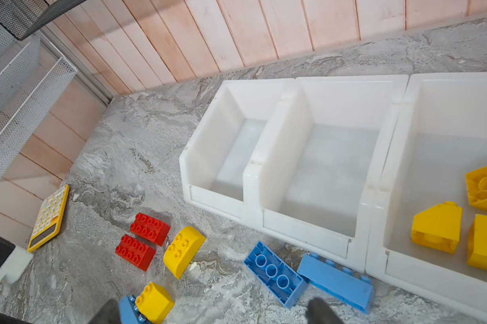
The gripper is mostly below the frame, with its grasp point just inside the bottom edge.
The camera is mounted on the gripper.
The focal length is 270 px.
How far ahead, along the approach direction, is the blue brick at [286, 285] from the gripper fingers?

It's 13.0 cm.

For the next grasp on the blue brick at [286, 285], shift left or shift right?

From what I can see, right.

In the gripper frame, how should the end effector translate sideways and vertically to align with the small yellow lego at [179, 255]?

It's 4.2 cm left and 18.5 cm down.

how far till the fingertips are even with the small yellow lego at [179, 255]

About 20.9 cm along the axis.

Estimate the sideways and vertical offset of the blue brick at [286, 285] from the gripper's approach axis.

You'd move 7.8 cm right and 14.6 cm down.

